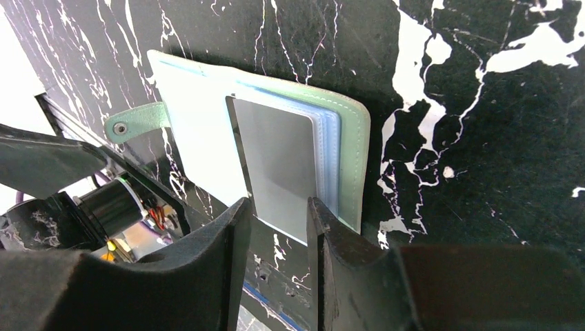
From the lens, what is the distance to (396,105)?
4.31 inches

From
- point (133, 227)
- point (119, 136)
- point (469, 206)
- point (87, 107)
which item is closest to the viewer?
point (469, 206)

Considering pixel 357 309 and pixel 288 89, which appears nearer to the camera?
pixel 357 309

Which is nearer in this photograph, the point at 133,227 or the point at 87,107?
the point at 87,107

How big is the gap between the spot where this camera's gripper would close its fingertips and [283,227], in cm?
4.1

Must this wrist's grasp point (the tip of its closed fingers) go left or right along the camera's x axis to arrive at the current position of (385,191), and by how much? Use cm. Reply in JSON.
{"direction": "right", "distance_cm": 4.9}

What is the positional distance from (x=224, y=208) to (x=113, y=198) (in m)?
0.182

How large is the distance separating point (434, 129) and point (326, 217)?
49 millimetres

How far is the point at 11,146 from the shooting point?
14.2 centimetres

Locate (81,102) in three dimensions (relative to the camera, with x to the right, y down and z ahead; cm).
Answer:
(-27.1, -8.5, 37.9)

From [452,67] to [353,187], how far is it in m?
0.062

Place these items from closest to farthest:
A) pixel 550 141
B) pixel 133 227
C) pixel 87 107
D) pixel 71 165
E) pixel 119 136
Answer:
pixel 550 141
pixel 71 165
pixel 119 136
pixel 87 107
pixel 133 227

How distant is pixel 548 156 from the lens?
87mm

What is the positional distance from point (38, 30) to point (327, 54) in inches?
15.99

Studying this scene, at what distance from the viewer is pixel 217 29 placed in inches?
5.97

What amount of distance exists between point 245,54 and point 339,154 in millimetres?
69

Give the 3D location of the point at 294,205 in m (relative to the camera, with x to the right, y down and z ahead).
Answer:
(0.001, 0.020, 0.165)

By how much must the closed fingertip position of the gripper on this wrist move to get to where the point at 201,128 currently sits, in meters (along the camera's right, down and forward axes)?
(-0.050, -0.043, 0.040)

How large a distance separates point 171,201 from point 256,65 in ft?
0.777

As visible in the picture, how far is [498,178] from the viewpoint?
0.099m

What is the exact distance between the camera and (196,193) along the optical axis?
274 mm

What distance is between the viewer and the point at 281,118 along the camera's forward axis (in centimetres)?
13.7

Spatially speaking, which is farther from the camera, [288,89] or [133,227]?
[133,227]

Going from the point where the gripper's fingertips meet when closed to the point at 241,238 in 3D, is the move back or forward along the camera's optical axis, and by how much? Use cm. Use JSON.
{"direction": "back", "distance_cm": 2.8}

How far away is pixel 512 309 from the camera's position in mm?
29

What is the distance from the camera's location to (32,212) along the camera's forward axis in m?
0.295

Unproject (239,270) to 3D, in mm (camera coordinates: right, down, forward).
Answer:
(-21, 40, 118)
